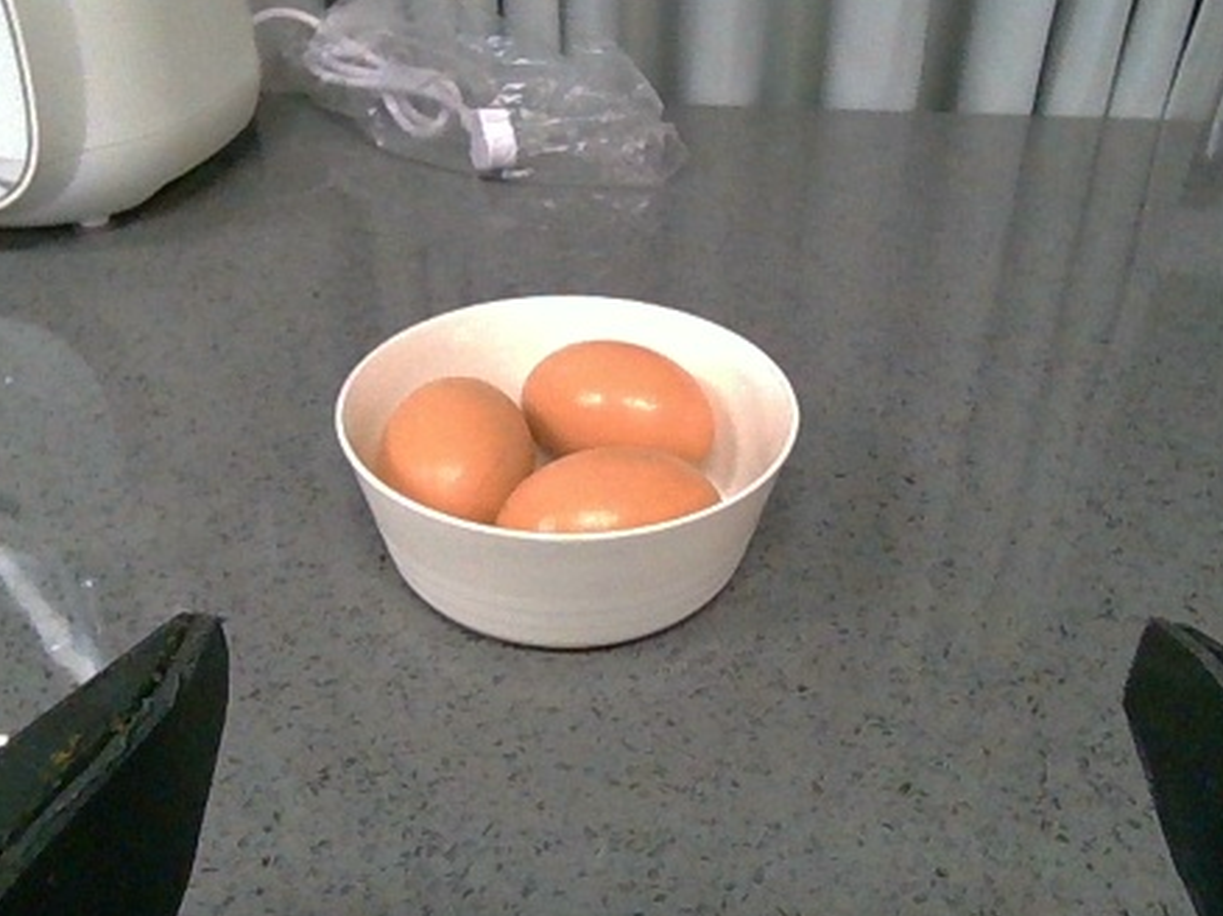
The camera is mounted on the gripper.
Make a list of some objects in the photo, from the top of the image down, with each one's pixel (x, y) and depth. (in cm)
1. white power cable: [423, 104], 63.8 cm
2. brown egg: [579, 397], 31.4 cm
3. brown egg: [459, 448], 28.5 cm
4. brown egg: [596, 487], 26.5 cm
5. white bowl: [523, 590], 25.9 cm

